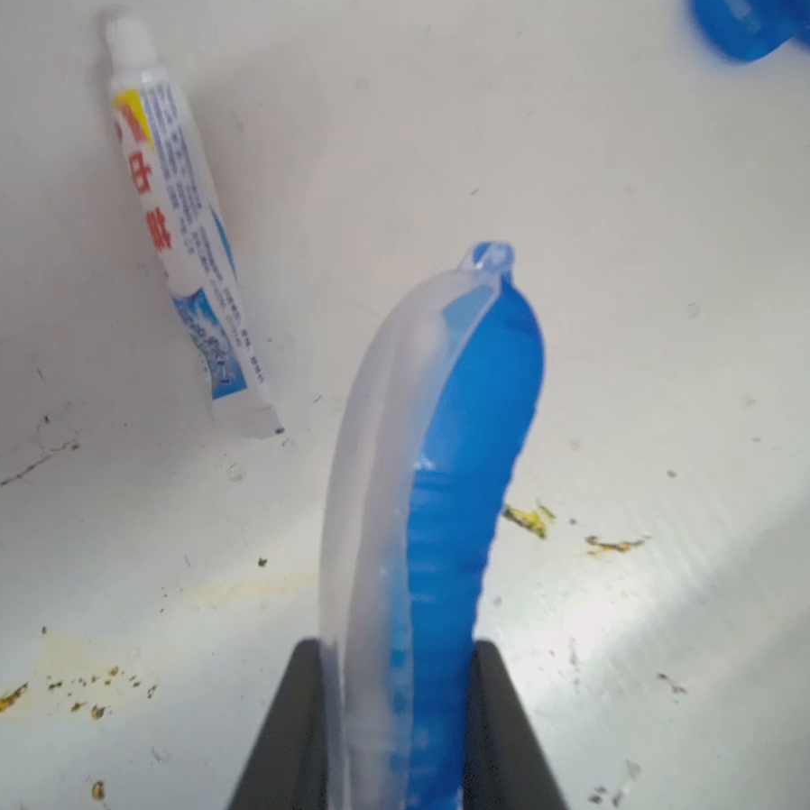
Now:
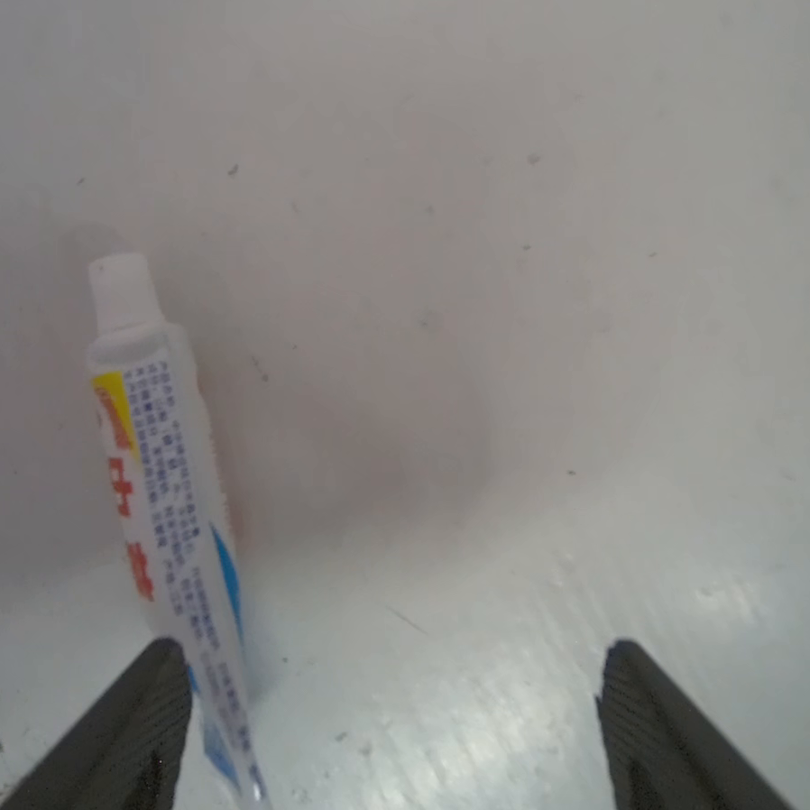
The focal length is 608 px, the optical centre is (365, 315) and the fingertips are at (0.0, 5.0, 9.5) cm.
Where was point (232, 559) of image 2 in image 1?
[226, 235]
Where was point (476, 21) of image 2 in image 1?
out of view
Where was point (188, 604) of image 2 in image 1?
[198, 249]
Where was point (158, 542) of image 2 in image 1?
[173, 205]
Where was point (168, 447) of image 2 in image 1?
[175, 143]
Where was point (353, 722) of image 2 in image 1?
[326, 387]
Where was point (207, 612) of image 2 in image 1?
[211, 256]
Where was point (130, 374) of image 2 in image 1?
[144, 92]
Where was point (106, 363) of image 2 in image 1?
[125, 87]
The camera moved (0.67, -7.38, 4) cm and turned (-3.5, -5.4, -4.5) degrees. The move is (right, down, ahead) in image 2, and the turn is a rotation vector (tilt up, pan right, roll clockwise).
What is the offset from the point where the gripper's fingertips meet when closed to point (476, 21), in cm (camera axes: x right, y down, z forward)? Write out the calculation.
Same point in image 1: out of view, so can't triangulate
Depth ≈ 13.0 cm
Right of the camera ≈ 2.4 cm
Down from the camera ≈ -5.9 cm
Offset = (right, down, depth) − fingertips = (2.4, -5.9, 13.0) − (0.0, 5.0, 9.5) = (2.4, -10.9, 3.5) cm
Would the fingertips close on that exact spot? no
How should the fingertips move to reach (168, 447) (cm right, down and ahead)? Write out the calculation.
Same point in image 1: (175, 143)
Lens distortion: small
Without the rotation = (175, 143) rotated by (3.5, 5.4, 4.5) degrees = (248, 95)
Shift in y = 95 − 447 = -352 px
Pixels from centre = 95 − 315 = -220 px
Depth = (focal length × move down − pixels from centre × move ahead) / shift = (608 × (-7.38) − (-220) × 4) / (-352) = (-4487.04 − (-880)) / (-352) = -3607.04 / (-352) = 10.2 cm
Right of the camera = (x − centre x) × depth / focal length = (168 − 365) × 10.2 / 608 = -3.3 cm
Down from the camera = (y − centre y) × depth / focal length = (447 − 315) × 10.2 / 608 = 2.2 cm
Offset = (right, down, depth) − fingertips = (-3.3, 2.2, 10.2) − (0.0, 5.0, 9.5) = (-3.3, -2.8, 0.7) cm
Would the fingertips close on that exact spot? no
